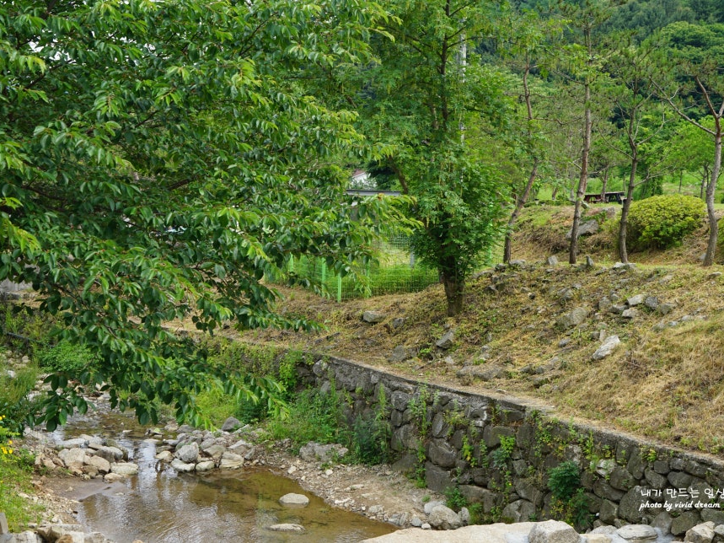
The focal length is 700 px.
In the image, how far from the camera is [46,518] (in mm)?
8104

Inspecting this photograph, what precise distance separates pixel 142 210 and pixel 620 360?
6.08 metres

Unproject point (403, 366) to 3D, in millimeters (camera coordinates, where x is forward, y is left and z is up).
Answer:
(11392, -668, -1537)

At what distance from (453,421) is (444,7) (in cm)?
654

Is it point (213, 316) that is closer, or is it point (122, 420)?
point (213, 316)

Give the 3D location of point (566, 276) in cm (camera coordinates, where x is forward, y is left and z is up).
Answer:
(1180, -342, -8)

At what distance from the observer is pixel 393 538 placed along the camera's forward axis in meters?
5.70

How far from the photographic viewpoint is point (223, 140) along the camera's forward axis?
5.77 m

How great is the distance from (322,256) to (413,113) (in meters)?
6.56

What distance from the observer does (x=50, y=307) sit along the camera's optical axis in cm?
451

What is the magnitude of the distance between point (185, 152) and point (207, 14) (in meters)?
1.08

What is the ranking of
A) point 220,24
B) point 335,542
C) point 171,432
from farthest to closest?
point 171,432 → point 335,542 → point 220,24

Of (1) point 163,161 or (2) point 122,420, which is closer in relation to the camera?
(1) point 163,161

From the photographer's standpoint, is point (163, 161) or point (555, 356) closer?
point (163, 161)

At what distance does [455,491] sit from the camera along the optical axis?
355 inches

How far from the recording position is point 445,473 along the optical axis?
369 inches

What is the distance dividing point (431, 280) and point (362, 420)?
507 centimetres

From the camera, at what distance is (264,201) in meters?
5.49

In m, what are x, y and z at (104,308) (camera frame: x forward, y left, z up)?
(4.73, 1.75, -0.25)

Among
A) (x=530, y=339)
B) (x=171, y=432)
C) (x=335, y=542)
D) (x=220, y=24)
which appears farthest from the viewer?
(x=171, y=432)

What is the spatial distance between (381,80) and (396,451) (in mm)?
5812

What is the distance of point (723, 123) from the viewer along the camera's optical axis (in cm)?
2401

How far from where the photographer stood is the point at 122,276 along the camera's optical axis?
4585 mm
